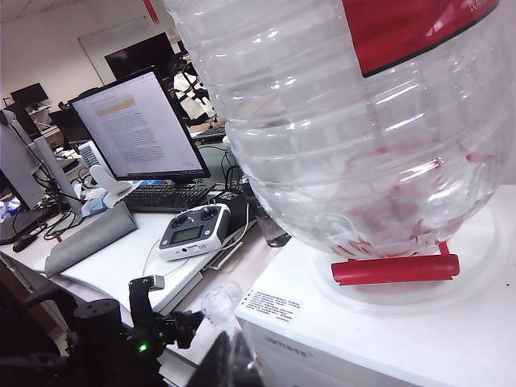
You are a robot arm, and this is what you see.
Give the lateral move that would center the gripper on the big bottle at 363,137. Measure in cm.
Right 7.3cm.
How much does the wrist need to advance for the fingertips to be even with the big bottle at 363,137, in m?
0.169m.
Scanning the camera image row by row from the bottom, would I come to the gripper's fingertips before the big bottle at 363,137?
Yes.
